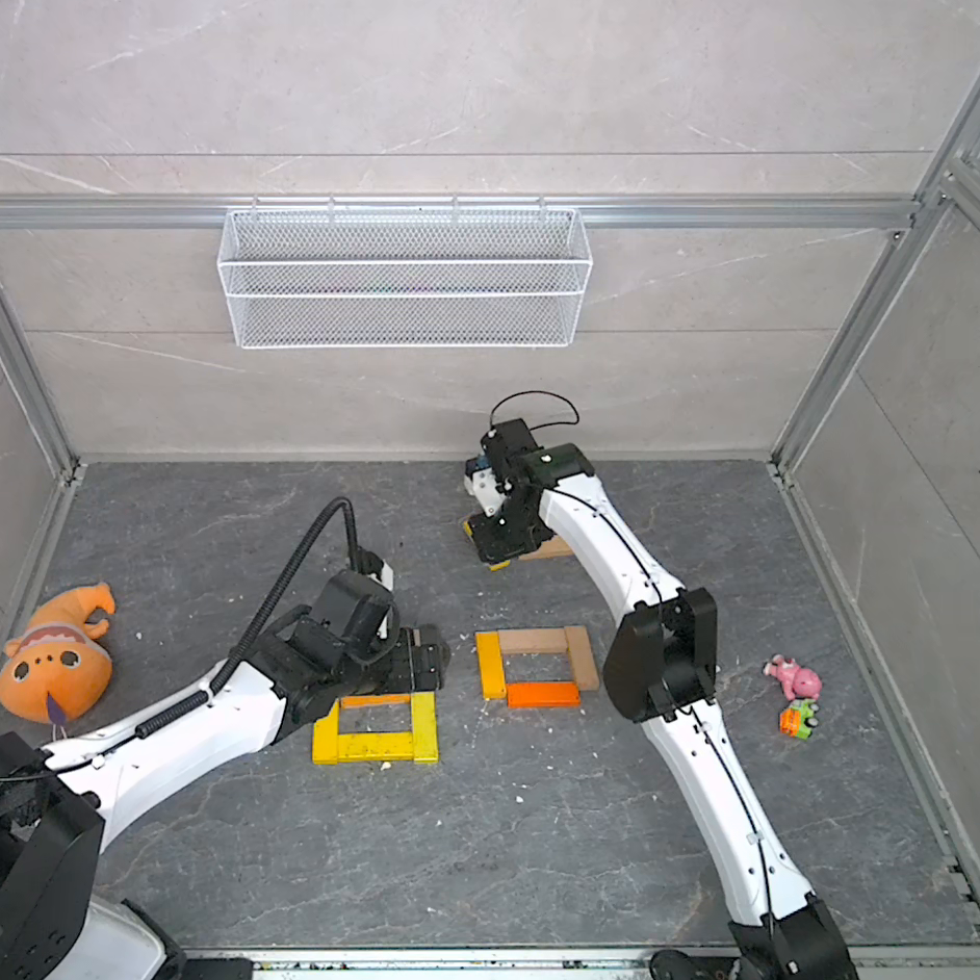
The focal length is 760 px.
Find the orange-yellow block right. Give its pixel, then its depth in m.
(493, 667), 0.984 m
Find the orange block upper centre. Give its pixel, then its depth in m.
(537, 694), 0.966 m
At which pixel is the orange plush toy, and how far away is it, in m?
(58, 673), 0.884 m
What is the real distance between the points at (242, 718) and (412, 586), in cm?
54.3
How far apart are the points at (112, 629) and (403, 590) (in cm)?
39.9
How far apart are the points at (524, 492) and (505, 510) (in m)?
0.10
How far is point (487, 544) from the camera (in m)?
1.00
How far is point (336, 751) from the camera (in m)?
0.90
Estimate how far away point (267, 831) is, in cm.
85.8
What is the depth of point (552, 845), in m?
0.85
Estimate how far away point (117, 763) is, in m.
0.48
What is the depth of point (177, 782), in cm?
52.1
